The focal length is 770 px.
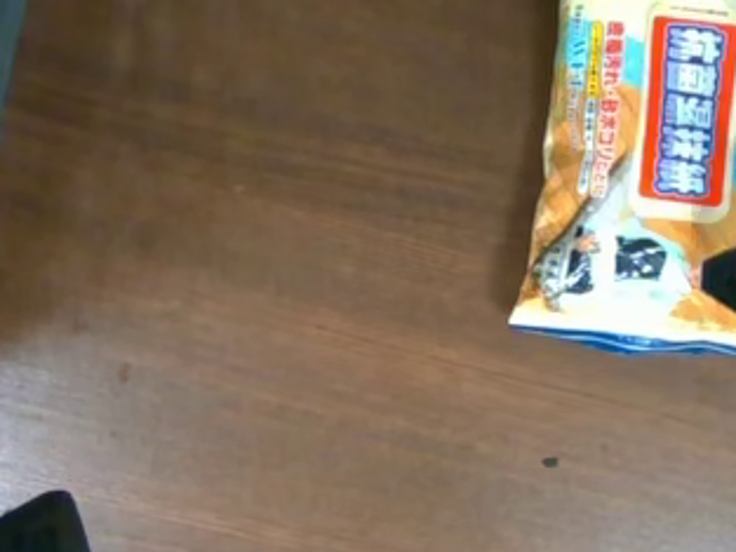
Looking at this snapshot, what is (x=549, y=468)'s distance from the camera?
37.7 centimetres

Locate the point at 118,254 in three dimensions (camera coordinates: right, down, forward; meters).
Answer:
(-0.121, -0.011, 0.395)

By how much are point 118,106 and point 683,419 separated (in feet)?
1.055

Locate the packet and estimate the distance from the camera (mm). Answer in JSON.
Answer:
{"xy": [678, 128], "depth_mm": 333}

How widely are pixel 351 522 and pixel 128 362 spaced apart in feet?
0.447

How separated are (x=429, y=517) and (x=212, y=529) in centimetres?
10.8

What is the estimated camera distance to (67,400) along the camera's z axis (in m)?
0.400

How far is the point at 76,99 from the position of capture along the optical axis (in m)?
0.394

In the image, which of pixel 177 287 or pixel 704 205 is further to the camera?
pixel 177 287

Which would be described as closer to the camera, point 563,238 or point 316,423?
point 563,238

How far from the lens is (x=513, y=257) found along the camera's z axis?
37.5cm

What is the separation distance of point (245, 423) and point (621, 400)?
0.188 m

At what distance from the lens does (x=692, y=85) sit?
33.2cm

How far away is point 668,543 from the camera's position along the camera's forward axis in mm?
372

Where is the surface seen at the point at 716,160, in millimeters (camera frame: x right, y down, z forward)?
(161, -53, 335)

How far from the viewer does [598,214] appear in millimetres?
336

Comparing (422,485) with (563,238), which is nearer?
(563,238)

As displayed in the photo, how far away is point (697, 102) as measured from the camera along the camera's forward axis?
0.332m
